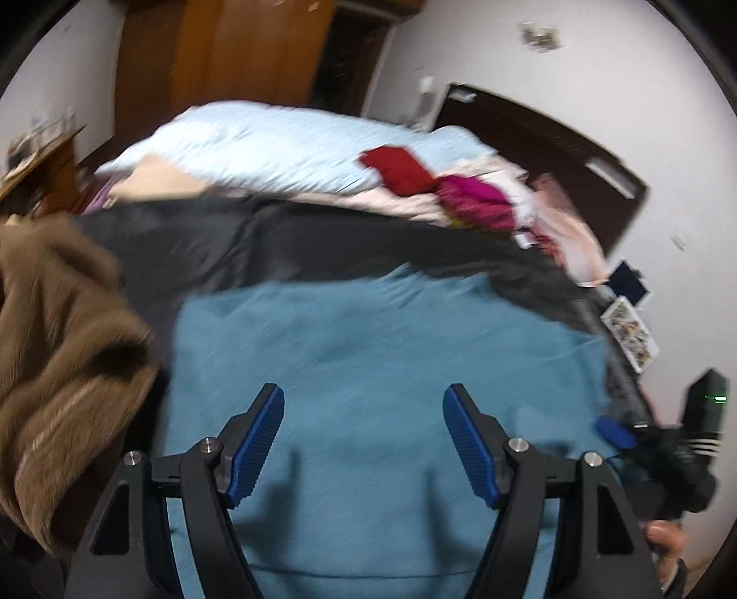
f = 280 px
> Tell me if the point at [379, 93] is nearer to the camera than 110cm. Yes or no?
no
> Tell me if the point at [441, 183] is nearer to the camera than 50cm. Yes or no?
no
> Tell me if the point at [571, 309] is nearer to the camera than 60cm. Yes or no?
yes
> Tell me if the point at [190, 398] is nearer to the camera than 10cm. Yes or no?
no
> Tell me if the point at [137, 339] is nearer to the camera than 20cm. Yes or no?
yes
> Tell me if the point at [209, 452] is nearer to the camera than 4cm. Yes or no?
no
